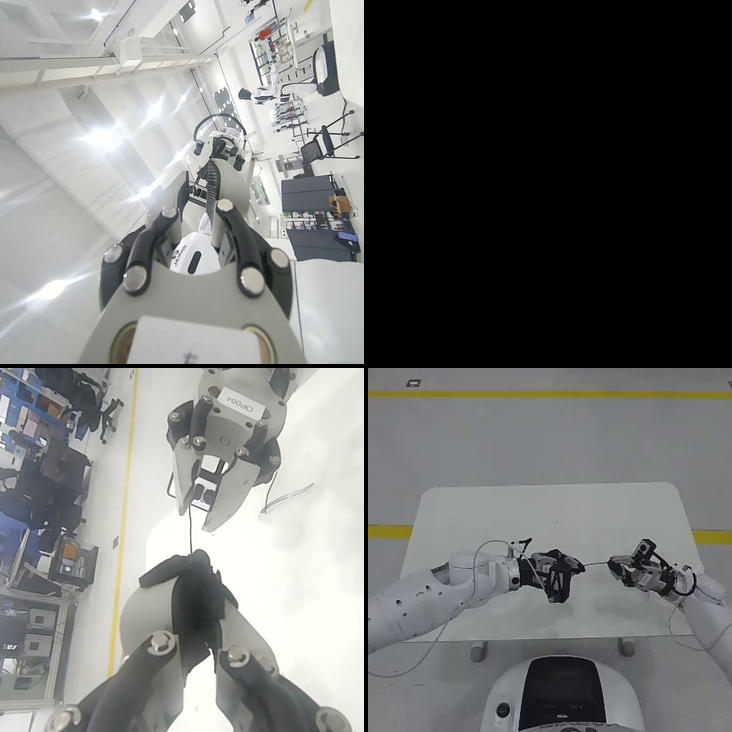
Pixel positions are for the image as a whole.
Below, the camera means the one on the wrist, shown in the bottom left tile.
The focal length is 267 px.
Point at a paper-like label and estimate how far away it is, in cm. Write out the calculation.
Pixel: (241, 401)
Endpoints: (219, 393), (263, 414)
Size in the image = sqrt((263 - 219)^2 + (414 - 393)^2) = 49 px
Real size ≈ 3.8 cm
Distance from the camera = focal length * real size / size in the image = 267 * 3.8 / 49 = 20.7 cm
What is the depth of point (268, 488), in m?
0.448
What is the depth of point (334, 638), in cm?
31.6
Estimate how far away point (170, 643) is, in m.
0.097
